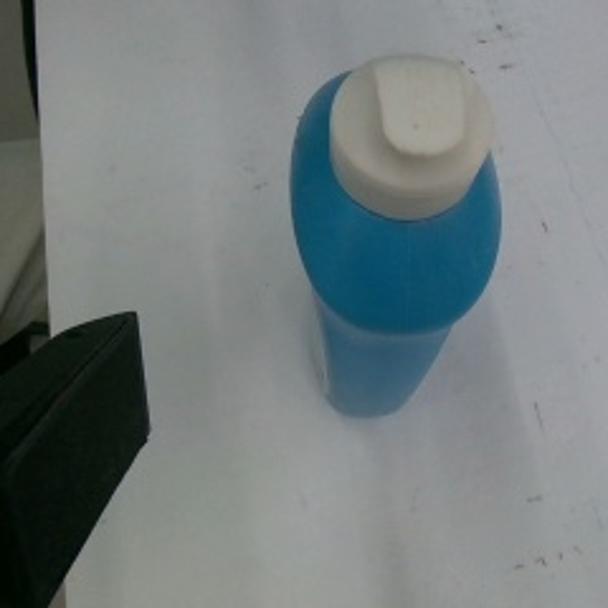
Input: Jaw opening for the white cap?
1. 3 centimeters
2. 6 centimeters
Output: 1
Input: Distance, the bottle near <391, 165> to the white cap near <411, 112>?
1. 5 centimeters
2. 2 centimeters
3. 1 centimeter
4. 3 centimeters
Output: 3
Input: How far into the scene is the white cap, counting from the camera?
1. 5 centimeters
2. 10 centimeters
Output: 2
